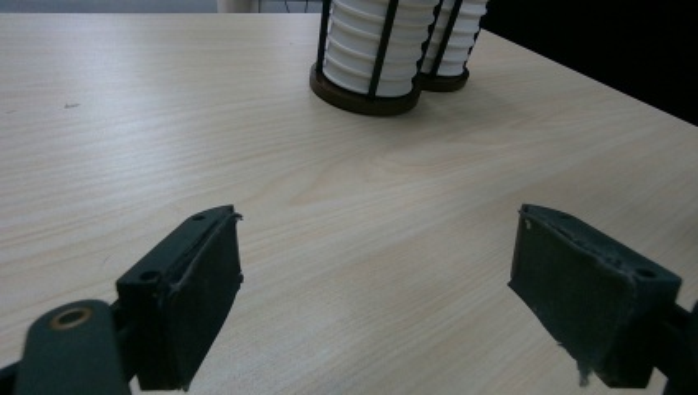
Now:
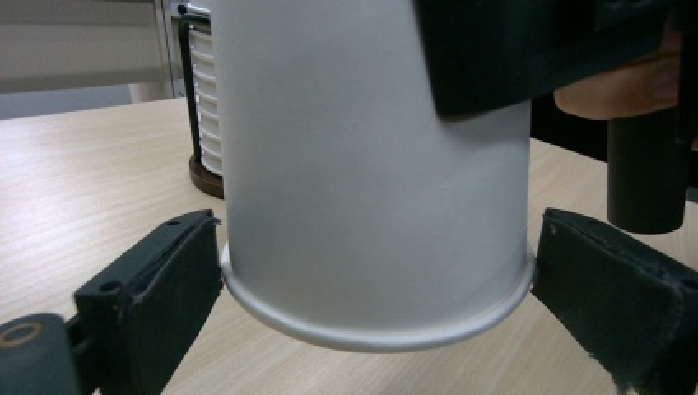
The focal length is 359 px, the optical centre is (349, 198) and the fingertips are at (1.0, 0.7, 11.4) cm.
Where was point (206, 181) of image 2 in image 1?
[328, 90]
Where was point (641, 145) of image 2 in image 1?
out of view
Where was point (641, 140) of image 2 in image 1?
out of view
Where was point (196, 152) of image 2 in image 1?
[319, 62]
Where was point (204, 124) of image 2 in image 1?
[335, 34]
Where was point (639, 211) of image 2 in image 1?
out of view
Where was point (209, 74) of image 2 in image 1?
out of view
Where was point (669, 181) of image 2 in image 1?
out of view
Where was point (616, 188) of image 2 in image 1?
out of view
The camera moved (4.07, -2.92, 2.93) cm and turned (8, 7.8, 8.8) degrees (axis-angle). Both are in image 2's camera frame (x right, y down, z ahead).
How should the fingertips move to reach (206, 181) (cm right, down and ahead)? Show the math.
Same point in image 1: (328, 90)
Lens distortion: small
Without the rotation = (328, 90) rotated by (-8, -7.8, -8.8) degrees = (267, 149)
Shift in x = 267 - 206 = 61 px
Pixels from centre = 267 - 349 = -82 px
Depth = (focal length · move right - pixels from centre · move ahead) / shift = (359 · 4.07 - (-82) · 2.93) / 61 = (1461.13 - (-240.26)) / 61 = 1701.39 / 61 = 27.9 cm
Right of the camera = (x - centre x) · depth / focal length = (206 - 349) · 27.9 / 359 = -11.1 cm
Down from the camera = (y - centre y) · depth / focal length = (181 - 198) · 27.9 / 359 = -1.3 cm
Offset = (right, down, depth) - fingertips = (-11.1, -1.3, 27.9) - (1.0, 0.7, 11.4) = (-12.1, -2.0, 16.5) cm
Between the fingers? no
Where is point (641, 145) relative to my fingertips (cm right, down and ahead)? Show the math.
Same point in image 1: out of view, so can't triangulate
Depth ≈ 12.3 cm
Right of the camera = (x - centre x) · depth / focal length = (641 - 349) · 12.3 / 359 = 10.0 cm
Down from the camera = (y - centre y) · depth / focal length = (145 - 198) · 12.3 / 359 = -1.8 cm
Offset = (right, down, depth) - fingertips = (10.0, -1.8, 12.3) - (1.0, 0.7, 11.4) = (9.0, -2.5, 0.9) cm
Between the fingers? no
